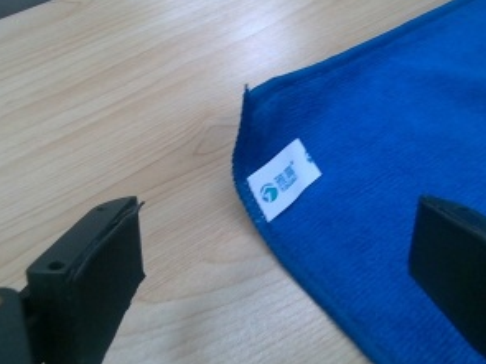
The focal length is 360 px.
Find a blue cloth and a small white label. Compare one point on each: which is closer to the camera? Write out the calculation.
Blue cloth: at (439, 112), depth: about 18.1 cm
Small white label: at (279, 182), depth: about 15.4 cm
Compare the depths: 15.4 < 18.1
Closer: small white label
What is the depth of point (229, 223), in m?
0.157
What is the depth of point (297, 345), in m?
0.130
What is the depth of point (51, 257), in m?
0.068
